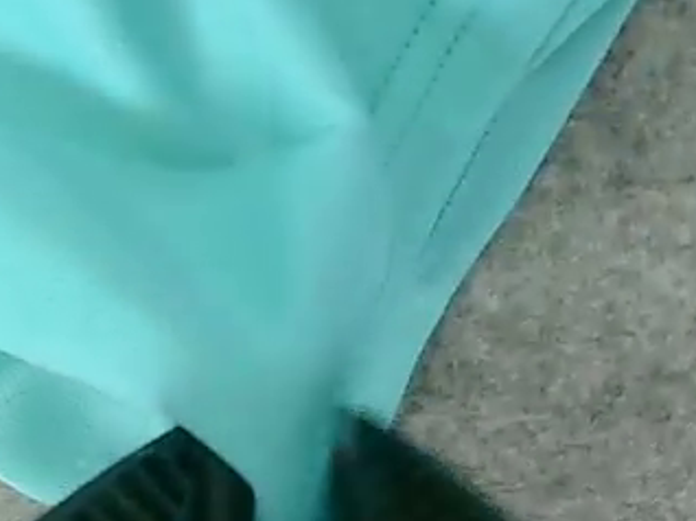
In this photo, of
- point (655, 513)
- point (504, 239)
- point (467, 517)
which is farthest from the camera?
point (655, 513)

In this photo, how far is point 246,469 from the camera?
0.129m

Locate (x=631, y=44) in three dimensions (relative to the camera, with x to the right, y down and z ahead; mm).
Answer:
(47, -36, 166)

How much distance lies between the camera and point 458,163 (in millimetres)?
157

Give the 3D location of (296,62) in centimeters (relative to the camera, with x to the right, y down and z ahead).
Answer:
(-0.8, -3.0, 15.0)

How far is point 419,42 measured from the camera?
0.151 metres

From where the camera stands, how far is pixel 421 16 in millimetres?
150

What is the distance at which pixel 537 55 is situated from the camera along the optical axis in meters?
0.151

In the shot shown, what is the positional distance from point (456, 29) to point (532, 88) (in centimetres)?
1.5

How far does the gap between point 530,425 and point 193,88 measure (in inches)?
3.87

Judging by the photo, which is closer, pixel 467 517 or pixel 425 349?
pixel 467 517

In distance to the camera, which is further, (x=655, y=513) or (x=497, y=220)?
(x=655, y=513)

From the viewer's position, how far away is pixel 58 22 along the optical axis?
152mm

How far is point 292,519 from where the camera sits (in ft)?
0.430

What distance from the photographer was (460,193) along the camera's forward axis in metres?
0.160

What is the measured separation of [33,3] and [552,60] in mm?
80

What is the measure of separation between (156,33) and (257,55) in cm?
1.6

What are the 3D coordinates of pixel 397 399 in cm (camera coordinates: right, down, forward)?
(1.0, 2.7, 19.2)

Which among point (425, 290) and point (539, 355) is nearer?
point (425, 290)

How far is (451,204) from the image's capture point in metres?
0.160

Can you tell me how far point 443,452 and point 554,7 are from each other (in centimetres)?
9.6

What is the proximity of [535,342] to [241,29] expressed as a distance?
8.5 centimetres

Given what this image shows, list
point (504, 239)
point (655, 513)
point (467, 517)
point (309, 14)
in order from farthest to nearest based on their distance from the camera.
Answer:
point (655, 513) > point (504, 239) > point (309, 14) > point (467, 517)
